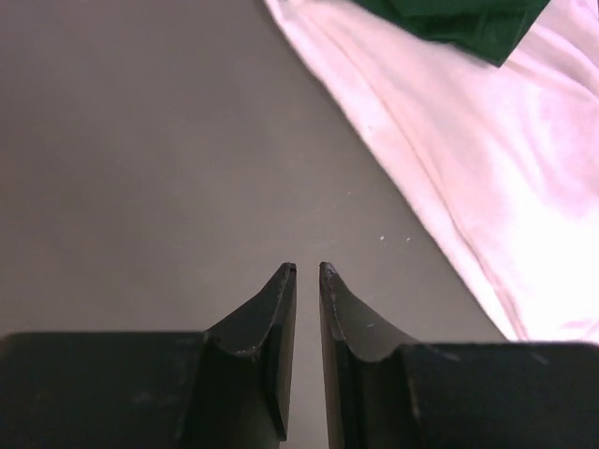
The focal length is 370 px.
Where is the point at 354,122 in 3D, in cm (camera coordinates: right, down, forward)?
(3.1, -6.4, 22.6)

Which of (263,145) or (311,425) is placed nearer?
(263,145)

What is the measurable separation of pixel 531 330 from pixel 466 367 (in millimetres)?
346

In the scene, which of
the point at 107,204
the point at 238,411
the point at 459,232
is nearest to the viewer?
the point at 238,411

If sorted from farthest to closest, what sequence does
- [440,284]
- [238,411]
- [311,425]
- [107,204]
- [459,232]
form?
[311,425], [440,284], [459,232], [107,204], [238,411]

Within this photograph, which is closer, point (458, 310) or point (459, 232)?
point (459, 232)

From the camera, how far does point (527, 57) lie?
21.5cm

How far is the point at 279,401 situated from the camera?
0.273 ft

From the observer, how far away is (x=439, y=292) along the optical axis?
0.302m

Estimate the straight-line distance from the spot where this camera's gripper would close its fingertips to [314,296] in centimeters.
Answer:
13.9

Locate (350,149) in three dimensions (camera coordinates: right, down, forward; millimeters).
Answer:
(31, -50, 243)

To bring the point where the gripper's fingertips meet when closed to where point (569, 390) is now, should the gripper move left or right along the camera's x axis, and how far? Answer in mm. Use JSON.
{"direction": "right", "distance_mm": 22}

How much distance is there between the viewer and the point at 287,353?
10.6 centimetres

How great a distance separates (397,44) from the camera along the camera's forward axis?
0.669ft

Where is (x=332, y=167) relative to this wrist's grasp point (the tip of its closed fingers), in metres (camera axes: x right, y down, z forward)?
(0.018, -0.058, 0.097)

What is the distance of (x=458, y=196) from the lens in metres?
0.257

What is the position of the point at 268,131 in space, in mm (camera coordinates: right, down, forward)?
(-23, -59, 231)

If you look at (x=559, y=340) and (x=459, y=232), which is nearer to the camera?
(x=459, y=232)

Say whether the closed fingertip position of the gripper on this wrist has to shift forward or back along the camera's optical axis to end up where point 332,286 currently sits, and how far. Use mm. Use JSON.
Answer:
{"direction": "back", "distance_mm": 36}

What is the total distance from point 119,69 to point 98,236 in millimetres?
106

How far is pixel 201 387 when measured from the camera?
0.038 m

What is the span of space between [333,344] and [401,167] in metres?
0.187

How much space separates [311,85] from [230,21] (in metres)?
0.058

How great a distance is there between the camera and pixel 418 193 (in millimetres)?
250

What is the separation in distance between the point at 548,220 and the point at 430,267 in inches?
3.73

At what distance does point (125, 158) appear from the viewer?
0.733 ft

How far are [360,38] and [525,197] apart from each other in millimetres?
168
